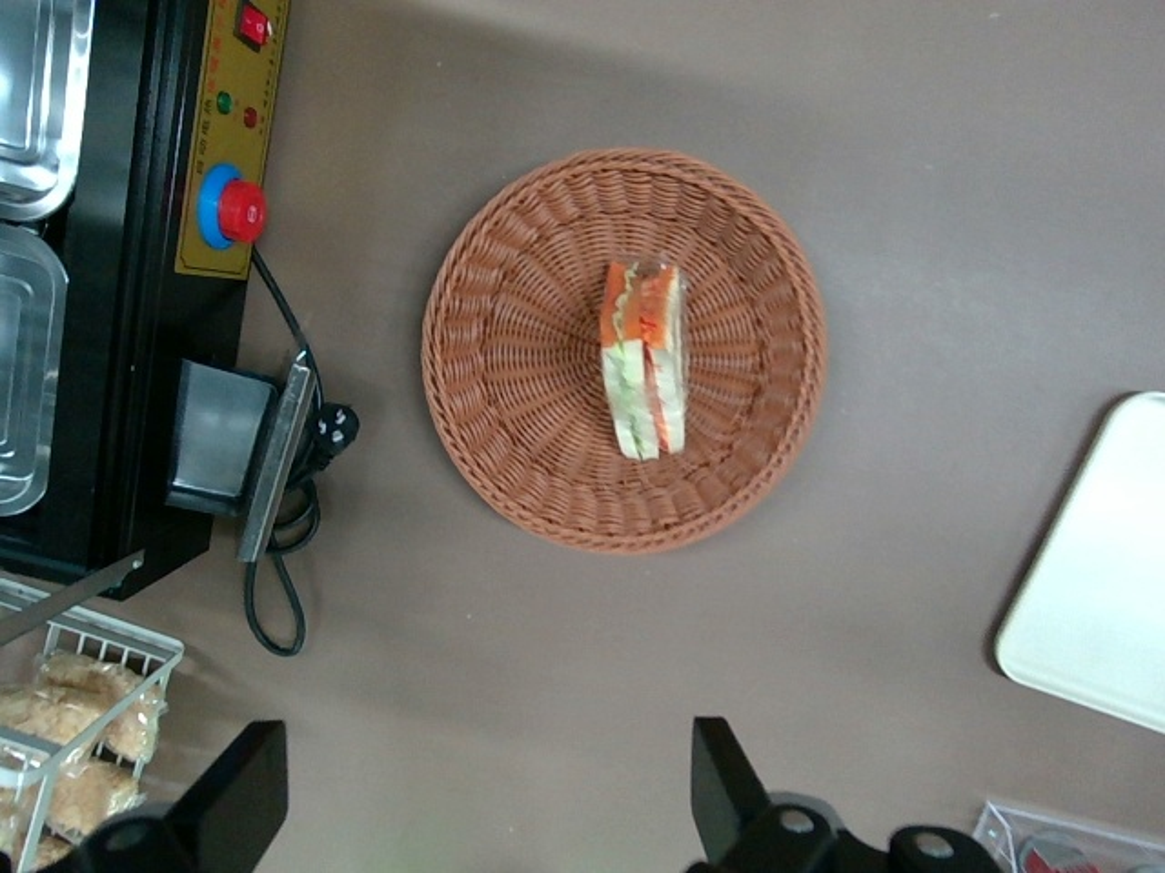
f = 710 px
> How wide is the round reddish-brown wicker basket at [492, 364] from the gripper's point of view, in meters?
0.292 meters
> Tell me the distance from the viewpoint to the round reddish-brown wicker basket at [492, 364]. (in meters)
0.553 meters
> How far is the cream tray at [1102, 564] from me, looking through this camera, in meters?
0.584 meters
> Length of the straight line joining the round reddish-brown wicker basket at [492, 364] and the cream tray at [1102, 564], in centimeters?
52.9 centimeters
